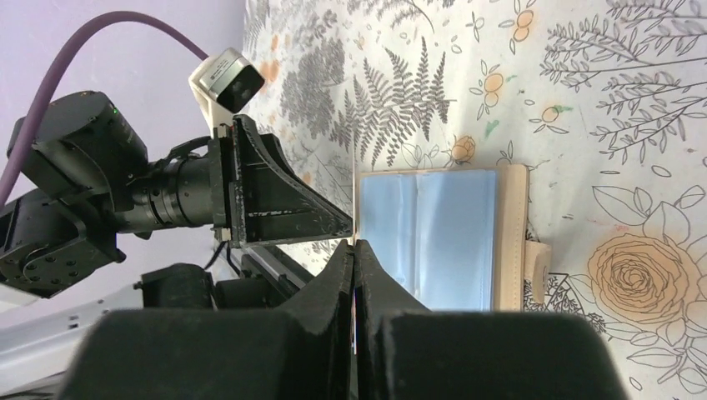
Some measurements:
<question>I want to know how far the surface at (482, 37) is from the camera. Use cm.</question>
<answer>About 22.3 centimetres from the camera.</answer>
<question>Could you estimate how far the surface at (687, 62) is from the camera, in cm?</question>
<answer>The depth is 14.5 centimetres.</answer>
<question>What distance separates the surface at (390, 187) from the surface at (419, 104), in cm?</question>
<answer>approx 6.6 centimetres</answer>
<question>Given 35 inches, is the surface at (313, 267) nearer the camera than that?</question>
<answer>yep</answer>
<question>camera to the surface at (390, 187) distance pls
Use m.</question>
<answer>It's 0.285 metres away.</answer>
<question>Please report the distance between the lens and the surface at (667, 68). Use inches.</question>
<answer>Roughly 5.9 inches.</answer>
